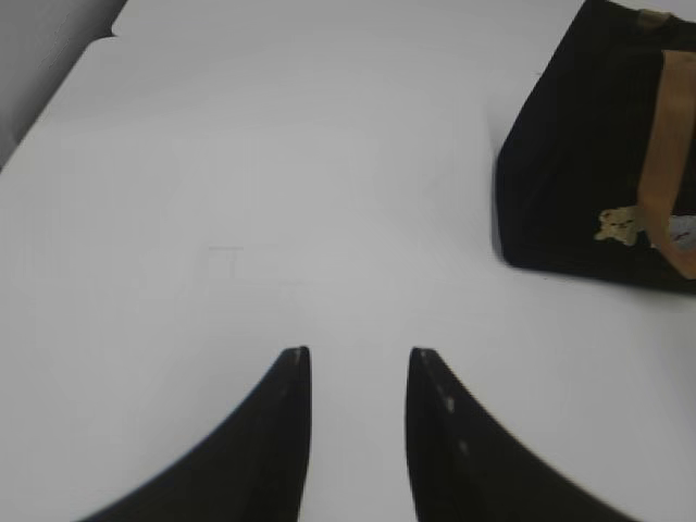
From the fingertips, how far forward (along the gripper axis) is the tan strap at pixel (675, 106)? Use cm. Answer in JSON. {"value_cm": 25.8}
How far above or below the gripper's pointing line does the tan strap at pixel (675, 106) sit in the in-hand camera? Use cm. Answer in JSON. Positive means up. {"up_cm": 3.4}
Relative to where the hand is now, is the tan strap at pixel (675, 106) left or right? Answer in JSON. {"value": "right"}
